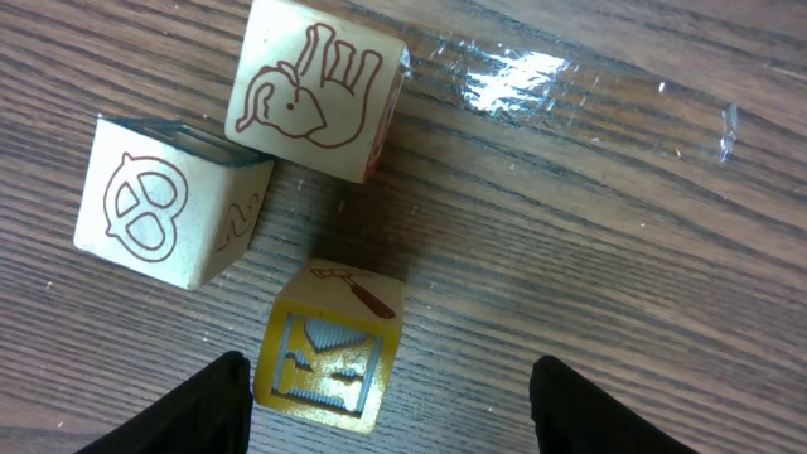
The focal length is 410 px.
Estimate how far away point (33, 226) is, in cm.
12.2
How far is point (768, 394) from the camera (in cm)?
12.6
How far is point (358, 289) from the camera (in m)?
0.107
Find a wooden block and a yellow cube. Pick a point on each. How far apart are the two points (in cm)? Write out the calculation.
Wooden block: pixel (174, 184), depth ≈ 8.6 cm
Yellow cube: pixel (332, 338), depth ≈ 9.3 cm
Difference across the image ≈ 4.7 cm
Depth difference = 9.3 - 8.6 = 0.7 cm
Distance = sqrt(difference across the image^2 + depth difference^2) = sqrt(4.7^2 + 0.7^2) = 4.8 cm
